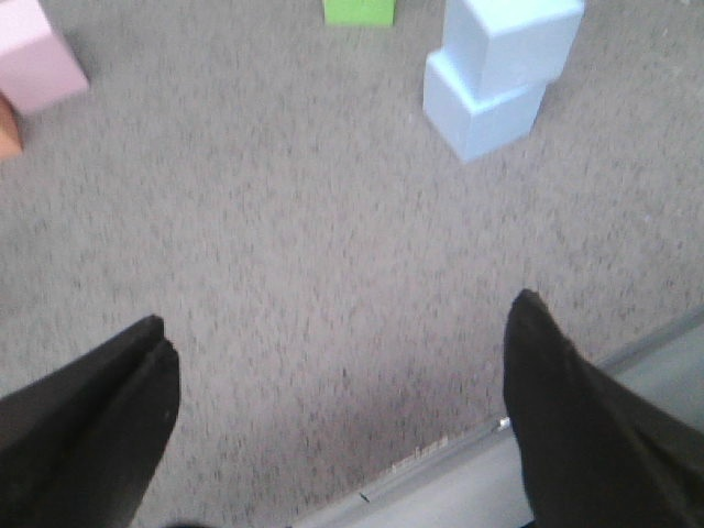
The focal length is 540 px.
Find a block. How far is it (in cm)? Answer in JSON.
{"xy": [475, 125], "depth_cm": 36.8}
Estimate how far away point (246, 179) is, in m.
0.411
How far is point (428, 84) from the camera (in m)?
0.395
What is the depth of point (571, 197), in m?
0.386
